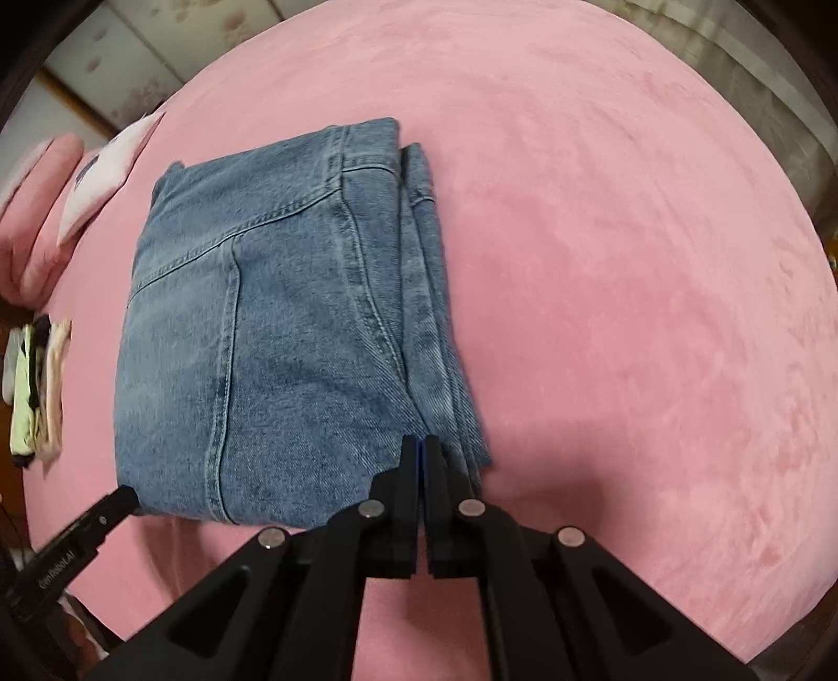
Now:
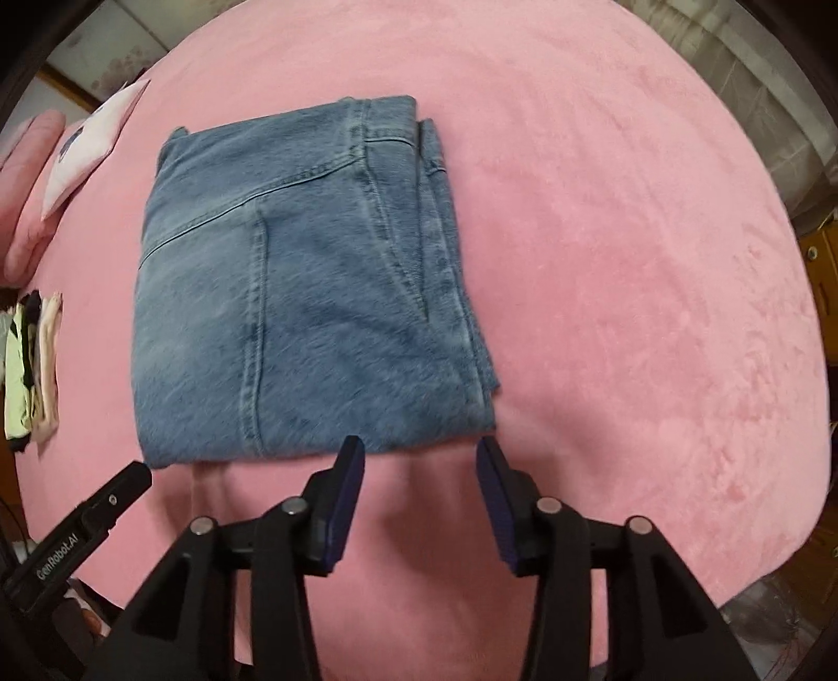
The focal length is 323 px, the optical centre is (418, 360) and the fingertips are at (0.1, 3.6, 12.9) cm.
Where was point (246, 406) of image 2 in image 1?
[211, 468]
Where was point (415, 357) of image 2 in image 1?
[387, 430]
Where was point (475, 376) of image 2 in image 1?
[459, 453]
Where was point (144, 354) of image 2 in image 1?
[124, 398]
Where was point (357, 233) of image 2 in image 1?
[326, 278]
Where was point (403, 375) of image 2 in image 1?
[373, 450]
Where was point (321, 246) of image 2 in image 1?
[290, 293]
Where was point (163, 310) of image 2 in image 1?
[141, 354]
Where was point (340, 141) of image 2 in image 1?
[317, 173]
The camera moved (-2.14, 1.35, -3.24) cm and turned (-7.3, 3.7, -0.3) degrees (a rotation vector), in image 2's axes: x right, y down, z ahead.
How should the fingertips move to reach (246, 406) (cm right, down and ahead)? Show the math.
Match in image 1: (211, 468)
Lens distortion: too large to triangulate
Estimated depth ≈ 18.5 cm
Right of the camera ≈ -11.1 cm
Down from the camera ≈ 3.0 cm
Offset = (right, down, depth) - fingertips = (-11.1, 3.0, 18.5) - (0.1, 3.6, 12.9) = (-11.2, -0.6, 5.6) cm
If I closed now, would that point be between the fingertips? no
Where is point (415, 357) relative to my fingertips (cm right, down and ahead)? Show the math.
Match in image 1: (387, 430)
Lens distortion: small
With the camera's turn undone = (387, 430) rotated by (7.3, -3.7, 0.3) degrees = (366, 388)
Disparity in x = 366 - 415 = -49 px
Pixels from centre = 366 - 418 = -52 px
Depth = (focal length * move right - pixels from centre * move ahead) / disparity = (323 * (-2.14) - (-52) * (-3.24)) / (-49) = (-691.22 - 168.48) / (-49) = -859.7 / (-49) = 17.5 cm
Right of the camera = (x - centre x) * depth / focal length = (415 - 418) * 17.5 / 323 = -0.2 cm
Down from the camera = (y - centre y) * depth / focal length = (357 - 360) * 17.5 / 323 = -0.2 cm
Offset = (right, down, depth) - fingertips = (-0.2, -0.2, 17.5) - (0.1, 3.6, 12.9) = (-0.3, -3.8, 4.6) cm
If I closed now, would that point be between the fingertips? no
